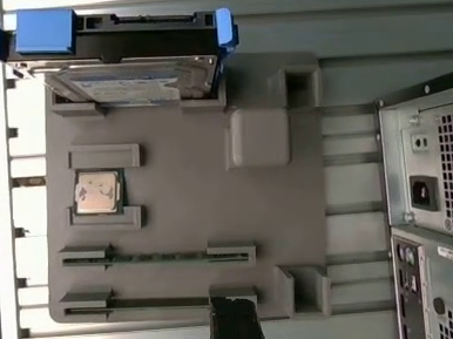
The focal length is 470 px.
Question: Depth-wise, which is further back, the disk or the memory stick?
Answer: the memory stick

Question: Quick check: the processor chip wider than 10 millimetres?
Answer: yes

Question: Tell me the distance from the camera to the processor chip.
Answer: ~353 millimetres

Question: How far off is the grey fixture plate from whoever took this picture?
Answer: ~364 millimetres

